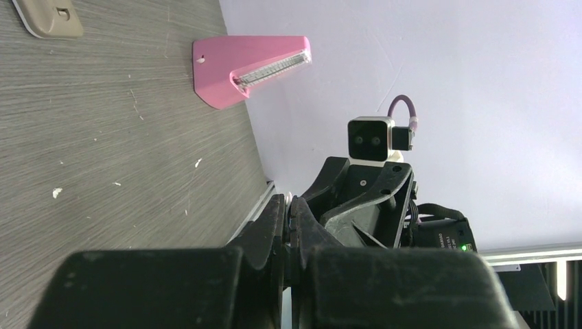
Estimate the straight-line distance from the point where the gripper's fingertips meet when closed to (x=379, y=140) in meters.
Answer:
0.172

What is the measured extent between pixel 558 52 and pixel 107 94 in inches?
32.69

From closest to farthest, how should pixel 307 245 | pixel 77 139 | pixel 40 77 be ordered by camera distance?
pixel 307 245
pixel 40 77
pixel 77 139

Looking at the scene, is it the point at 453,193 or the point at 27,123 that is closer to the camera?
the point at 27,123

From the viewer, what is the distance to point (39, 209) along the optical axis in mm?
239

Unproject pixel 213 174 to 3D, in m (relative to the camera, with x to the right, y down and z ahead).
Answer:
(-0.136, 0.016, 0.519)

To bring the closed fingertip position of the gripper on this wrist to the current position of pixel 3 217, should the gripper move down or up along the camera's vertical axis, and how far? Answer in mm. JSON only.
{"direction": "down", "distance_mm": 20}

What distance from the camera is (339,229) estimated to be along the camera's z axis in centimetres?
18.6

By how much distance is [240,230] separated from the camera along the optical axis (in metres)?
0.580

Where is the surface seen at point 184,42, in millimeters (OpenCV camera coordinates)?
(-180, -207, 498)

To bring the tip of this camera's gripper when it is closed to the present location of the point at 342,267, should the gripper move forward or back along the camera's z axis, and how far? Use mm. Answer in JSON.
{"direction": "back", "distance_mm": 116}

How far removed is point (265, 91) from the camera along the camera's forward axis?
73.1 cm

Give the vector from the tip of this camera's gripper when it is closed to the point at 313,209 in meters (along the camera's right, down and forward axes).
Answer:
(0.021, 0.015, 0.076)

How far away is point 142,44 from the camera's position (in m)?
0.395

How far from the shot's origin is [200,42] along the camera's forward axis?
0.522 m

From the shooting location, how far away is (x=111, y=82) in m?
0.334

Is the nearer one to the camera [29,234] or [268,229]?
[268,229]

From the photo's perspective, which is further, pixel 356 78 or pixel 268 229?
pixel 356 78

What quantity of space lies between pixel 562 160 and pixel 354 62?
533 mm

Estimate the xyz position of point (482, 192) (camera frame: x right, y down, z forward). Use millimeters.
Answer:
(476, 69, 729)

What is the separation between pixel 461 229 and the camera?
279mm

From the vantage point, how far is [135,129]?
357 mm

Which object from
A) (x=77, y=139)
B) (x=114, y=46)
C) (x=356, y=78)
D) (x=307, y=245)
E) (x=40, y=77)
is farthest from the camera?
(x=356, y=78)

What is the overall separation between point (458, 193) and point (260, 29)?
2.067ft

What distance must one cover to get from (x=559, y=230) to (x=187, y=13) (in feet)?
3.188

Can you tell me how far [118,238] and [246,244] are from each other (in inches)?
11.26

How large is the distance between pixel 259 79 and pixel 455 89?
17.78 inches
